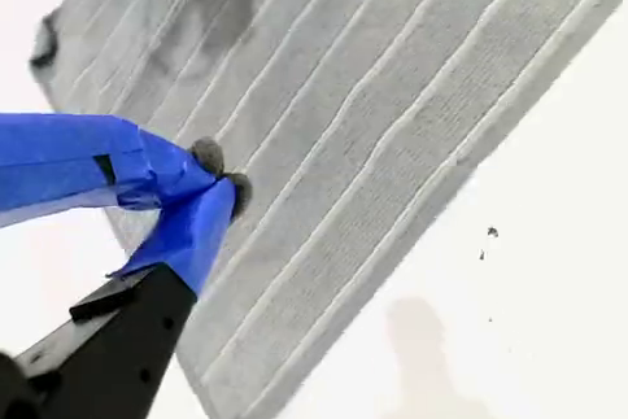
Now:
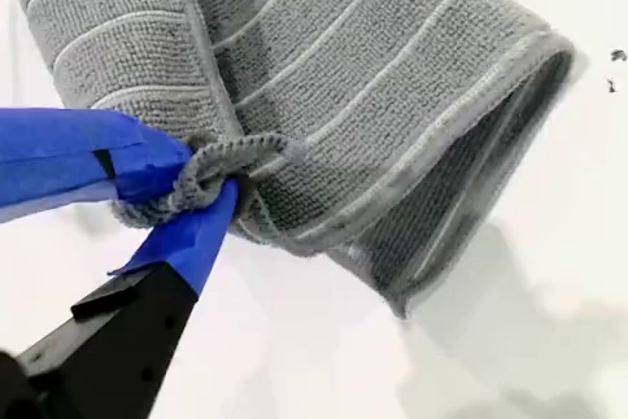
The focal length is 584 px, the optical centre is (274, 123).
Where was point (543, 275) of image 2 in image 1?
[403, 409]
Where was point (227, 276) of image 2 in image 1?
hidden
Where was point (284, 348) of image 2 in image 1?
[178, 417]
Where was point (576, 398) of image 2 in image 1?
out of view
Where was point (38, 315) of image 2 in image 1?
out of view
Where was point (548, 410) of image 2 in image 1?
out of view
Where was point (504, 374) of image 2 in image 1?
out of view
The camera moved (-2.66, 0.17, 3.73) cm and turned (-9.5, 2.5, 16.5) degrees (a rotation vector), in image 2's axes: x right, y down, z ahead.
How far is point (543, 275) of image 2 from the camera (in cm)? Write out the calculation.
In image 1: (403, 409)
Lens distortion: small
Corrected for the turn = (403, 409) rotated by (9.5, -2.5, -16.5) degrees = (427, 255)
Shift in x = 427 − 543 = -116 px
Pixels from centre = 427 − 274 = 153 px
Depth = (focal length × move right − pixels from centre × move ahead) / shift = (584 × (-2.66) − 153 × 3.73) / (-116) = (-1553.44 − 570.69) / (-116) = -2124.13 / (-116) = 18.3 cm
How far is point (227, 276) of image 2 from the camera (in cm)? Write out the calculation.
In image 1: hidden, so can't triangulate
Depth by eye ≈ 26.3 cm
